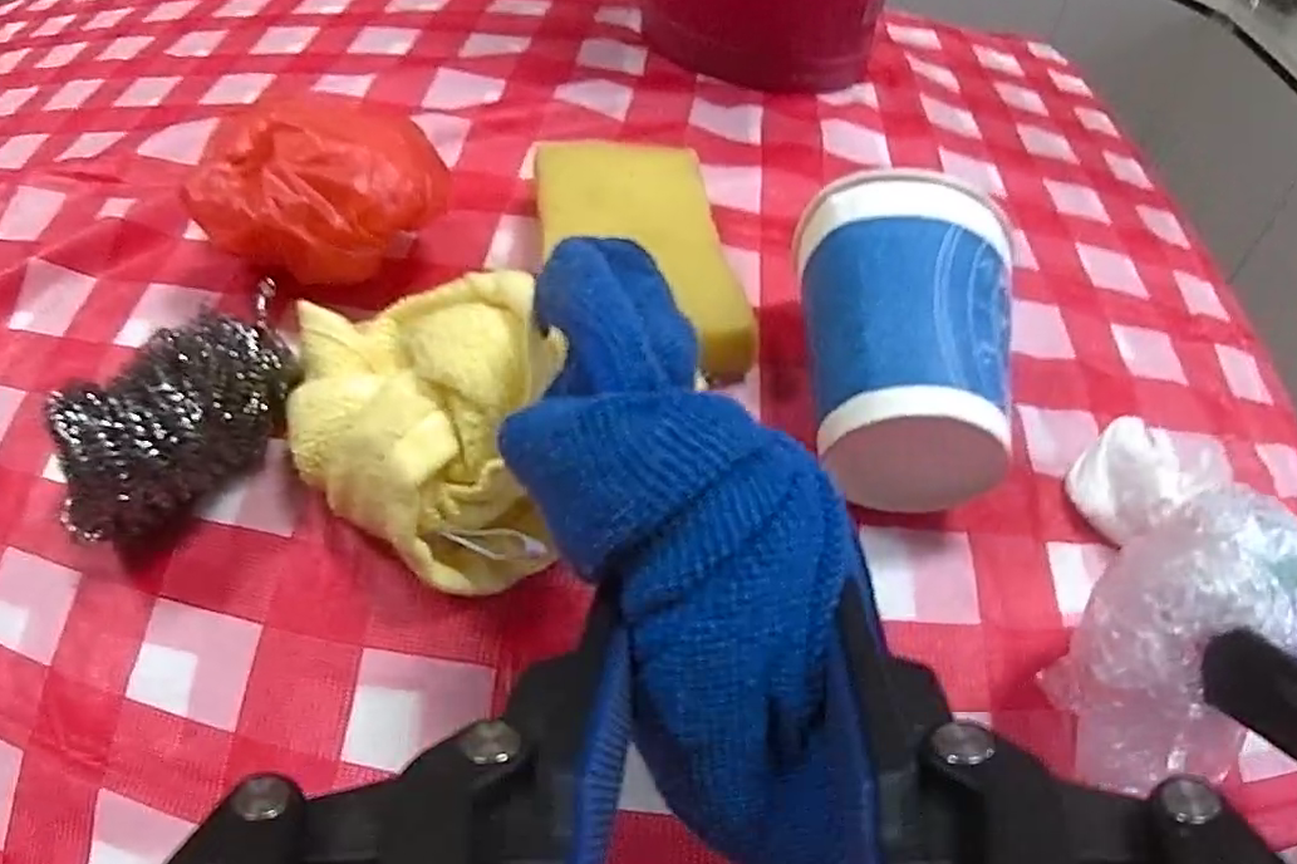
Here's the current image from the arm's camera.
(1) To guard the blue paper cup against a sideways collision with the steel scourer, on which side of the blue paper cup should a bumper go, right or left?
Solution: Left.
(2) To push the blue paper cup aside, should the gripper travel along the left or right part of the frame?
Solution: Right.
